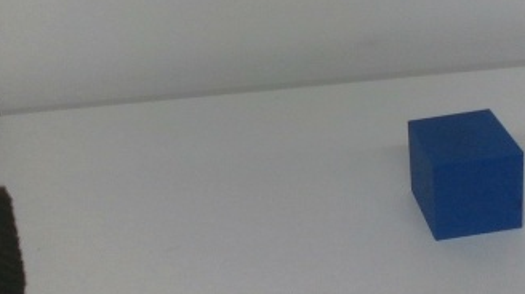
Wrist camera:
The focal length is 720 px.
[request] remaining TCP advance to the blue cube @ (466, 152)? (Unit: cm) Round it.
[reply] 24 centimeters
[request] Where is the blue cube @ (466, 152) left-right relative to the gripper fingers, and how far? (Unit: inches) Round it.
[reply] right 4 inches
